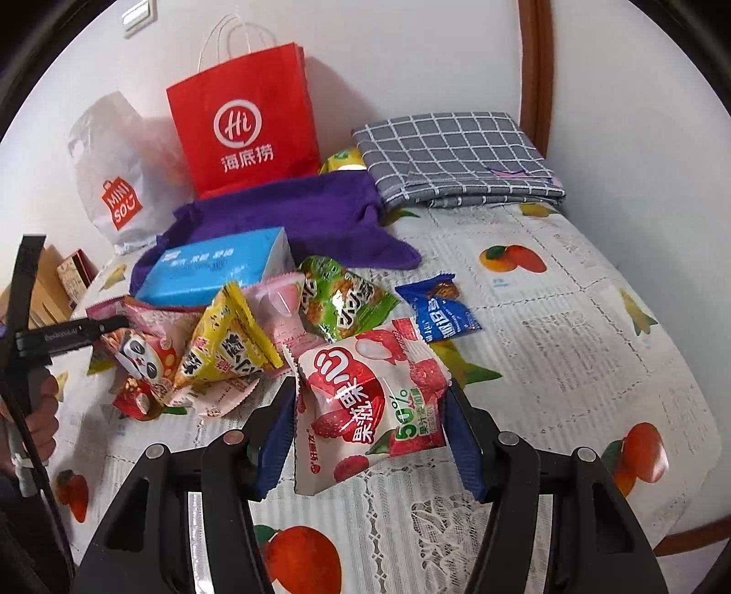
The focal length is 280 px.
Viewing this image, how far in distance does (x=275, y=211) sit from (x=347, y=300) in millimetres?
269

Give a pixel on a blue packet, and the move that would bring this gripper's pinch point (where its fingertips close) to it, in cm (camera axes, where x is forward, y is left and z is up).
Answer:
(439,311), offset (8.1, -5.1, 3.6)

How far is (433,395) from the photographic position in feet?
0.325

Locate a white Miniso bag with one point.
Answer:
(119, 188)

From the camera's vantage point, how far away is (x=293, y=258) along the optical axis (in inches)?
11.03

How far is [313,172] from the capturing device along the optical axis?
425 millimetres

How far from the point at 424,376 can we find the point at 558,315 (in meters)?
0.192

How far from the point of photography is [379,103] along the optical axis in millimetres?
434

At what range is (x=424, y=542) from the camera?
4.60 inches

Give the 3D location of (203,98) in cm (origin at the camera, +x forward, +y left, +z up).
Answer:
(28.7, 26.2, 33.4)

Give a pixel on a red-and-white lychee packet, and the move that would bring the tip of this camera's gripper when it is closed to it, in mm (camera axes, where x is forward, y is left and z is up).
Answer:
[370, 407], offset (-34, 1, 3)

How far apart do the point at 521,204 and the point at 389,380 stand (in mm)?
411

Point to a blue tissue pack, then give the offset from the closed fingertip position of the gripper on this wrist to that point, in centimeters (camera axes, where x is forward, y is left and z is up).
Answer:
(215, 265), offset (8.4, 13.4, 7.5)

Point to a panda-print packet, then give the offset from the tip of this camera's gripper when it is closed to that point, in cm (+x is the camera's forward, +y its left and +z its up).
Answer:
(141, 361), offset (2.8, 17.3, -0.1)

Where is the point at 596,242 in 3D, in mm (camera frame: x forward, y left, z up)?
(406, -440, 134)

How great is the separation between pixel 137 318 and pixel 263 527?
17.0cm

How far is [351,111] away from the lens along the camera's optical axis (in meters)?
0.439

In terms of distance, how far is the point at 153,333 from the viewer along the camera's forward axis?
15.9cm

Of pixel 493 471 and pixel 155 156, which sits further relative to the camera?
pixel 155 156

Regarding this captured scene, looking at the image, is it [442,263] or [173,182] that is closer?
[442,263]

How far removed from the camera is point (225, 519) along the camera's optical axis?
1.65 inches

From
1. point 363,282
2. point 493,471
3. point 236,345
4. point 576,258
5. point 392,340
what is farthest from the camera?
point 576,258

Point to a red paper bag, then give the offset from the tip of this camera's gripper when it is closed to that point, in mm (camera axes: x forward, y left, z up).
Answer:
(247,124), offset (209, 195, 329)
